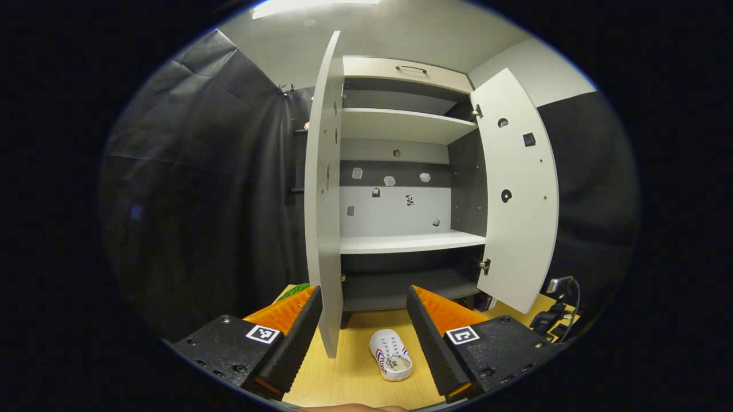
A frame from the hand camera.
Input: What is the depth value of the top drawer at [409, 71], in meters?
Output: I'd estimate 0.477 m.
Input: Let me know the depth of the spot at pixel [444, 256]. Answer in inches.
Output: The camera is 28.7 in from the spot at pixel [444, 256].
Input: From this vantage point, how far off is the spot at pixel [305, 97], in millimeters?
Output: The spot at pixel [305, 97] sits about 931 mm away.
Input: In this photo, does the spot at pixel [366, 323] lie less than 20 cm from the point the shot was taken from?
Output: Nope
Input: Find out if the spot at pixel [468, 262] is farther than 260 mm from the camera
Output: Yep
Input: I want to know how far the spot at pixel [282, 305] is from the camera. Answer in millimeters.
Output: About 101 mm from the camera.
